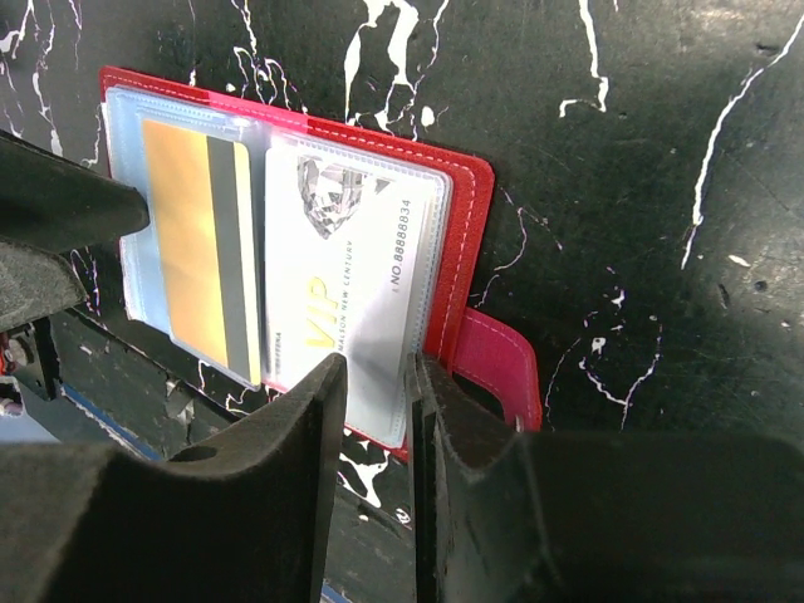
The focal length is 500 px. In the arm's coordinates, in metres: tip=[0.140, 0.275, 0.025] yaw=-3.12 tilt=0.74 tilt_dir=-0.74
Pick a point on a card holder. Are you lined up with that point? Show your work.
Card holder: pixel (191, 279)
Going straight down, the gripper lands at: (383, 356)
Offset right in the image ≈ -0.085 m
Offset up in the image ≈ 0.009 m
Image right, in the arm's axes = (cos(yaw), sin(yaw)) = (cos(-3.12), sin(-3.12)) = (-1.000, -0.022)
Image up, in the arm's axes = (-sin(yaw), cos(yaw)) = (0.022, -1.000)
Move = offset right × image right + offset up × image up = -0.085 × (-1.000, -0.022) + 0.009 × (0.022, -1.000) = (0.085, -0.007) m
New position = tip + move = (0.140, 0.275) + (0.085, -0.007) = (0.225, 0.268) m
Distance to move = √(0.085² + (-0.007)²) = 0.085 m
Lined up (within 0.02 m)? 0.085 ≥ 0.02, so no
